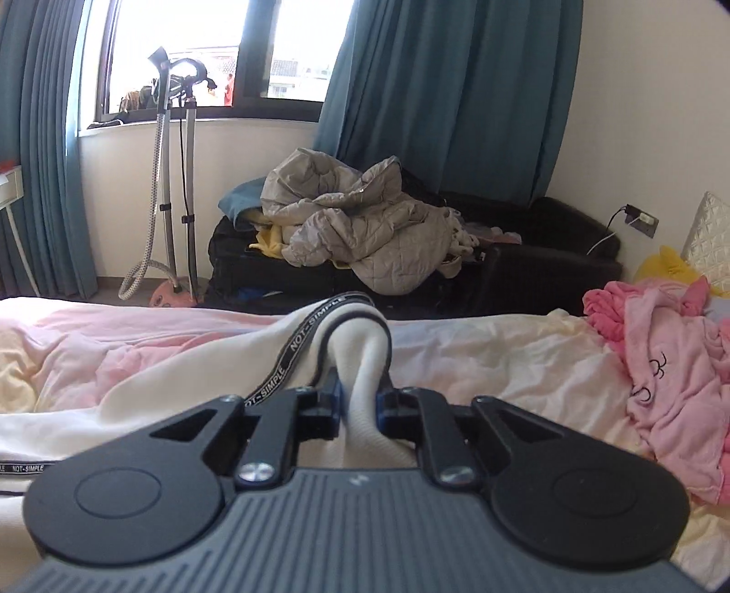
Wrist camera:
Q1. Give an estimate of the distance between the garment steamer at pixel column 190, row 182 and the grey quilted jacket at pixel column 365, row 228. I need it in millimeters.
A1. 623 mm.

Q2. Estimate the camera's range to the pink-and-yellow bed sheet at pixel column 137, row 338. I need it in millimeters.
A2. 412 mm.

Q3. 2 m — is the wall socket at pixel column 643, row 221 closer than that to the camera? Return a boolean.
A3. True

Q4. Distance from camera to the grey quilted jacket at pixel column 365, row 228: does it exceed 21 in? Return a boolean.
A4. True

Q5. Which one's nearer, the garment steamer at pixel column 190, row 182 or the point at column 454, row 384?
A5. The point at column 454, row 384.

